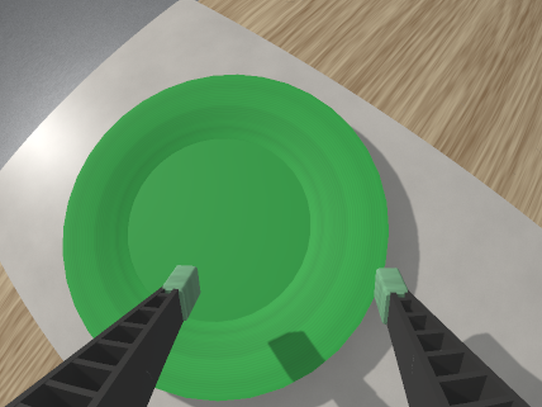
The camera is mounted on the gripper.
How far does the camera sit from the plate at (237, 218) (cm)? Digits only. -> 22.2
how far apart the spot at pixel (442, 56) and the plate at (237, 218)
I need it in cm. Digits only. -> 19.7
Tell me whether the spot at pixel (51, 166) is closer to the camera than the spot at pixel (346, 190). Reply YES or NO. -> NO
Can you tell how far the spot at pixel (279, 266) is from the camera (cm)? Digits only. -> 21.0
